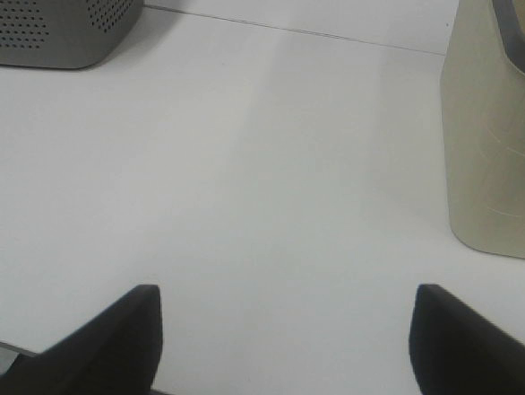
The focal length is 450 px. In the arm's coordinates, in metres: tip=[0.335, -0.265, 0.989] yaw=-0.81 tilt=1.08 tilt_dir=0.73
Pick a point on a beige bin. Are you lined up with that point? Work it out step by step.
Beige bin: pixel (511, 144)
Going straight down, the gripper lands: below the image
Gap right in the image ~ 0.138 m
Gap up in the image ~ 0.142 m
Image right, in the arm's axes = (cos(yaw), sin(yaw)) = (cos(-0.81), sin(-0.81)) = (0.689, -0.724)
Image up, in the arm's axes = (-sin(yaw), cos(yaw)) = (0.724, 0.689)
Move = gap right * image right + gap up * image up = 0.138 * (0.689, -0.724) + 0.142 * (0.724, 0.689) = (0.198, -0.002) m
Target = tip + move = (0.335, -0.265) + (0.198, -0.002) = (0.533, -0.267) m
Length of the move = sqrt(0.198**2 + (-0.002)**2) = 0.198 m
Lined up (within 0.02 m)? 0.198 >= 0.02, so no
